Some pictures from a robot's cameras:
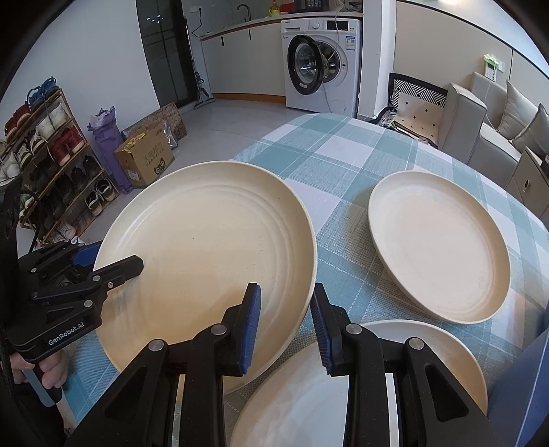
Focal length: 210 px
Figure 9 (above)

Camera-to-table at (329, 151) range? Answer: ~300 millimetres
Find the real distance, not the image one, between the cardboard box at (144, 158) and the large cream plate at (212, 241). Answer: ~1159 millimetres
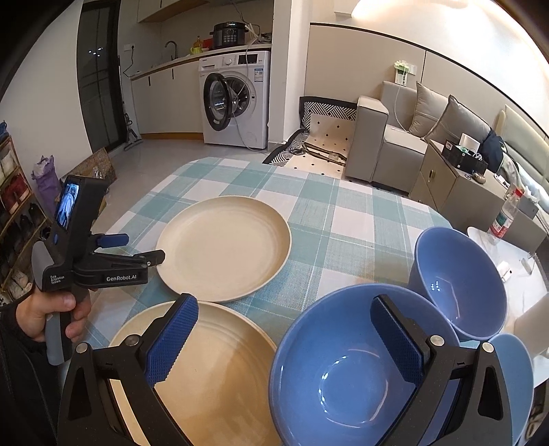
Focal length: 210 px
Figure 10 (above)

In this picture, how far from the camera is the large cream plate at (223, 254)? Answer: ~290 millimetres
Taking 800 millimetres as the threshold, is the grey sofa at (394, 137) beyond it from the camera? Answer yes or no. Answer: yes
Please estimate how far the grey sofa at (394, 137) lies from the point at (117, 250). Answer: ~1463 millimetres
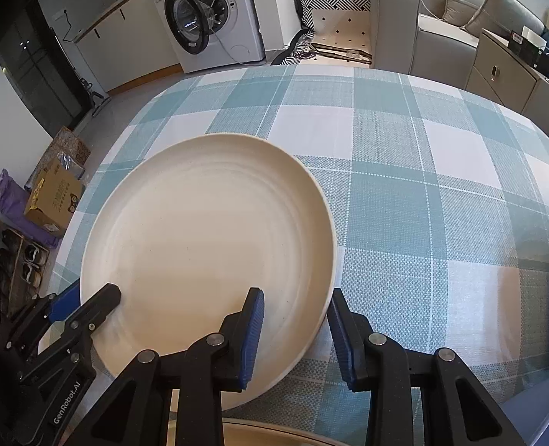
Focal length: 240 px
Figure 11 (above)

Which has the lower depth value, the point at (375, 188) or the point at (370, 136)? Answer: the point at (375, 188)
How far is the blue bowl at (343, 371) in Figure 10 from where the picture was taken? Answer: ~175 millimetres
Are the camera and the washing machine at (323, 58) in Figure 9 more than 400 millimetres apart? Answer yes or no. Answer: yes
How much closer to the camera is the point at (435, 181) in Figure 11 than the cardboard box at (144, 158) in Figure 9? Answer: 788 millimetres
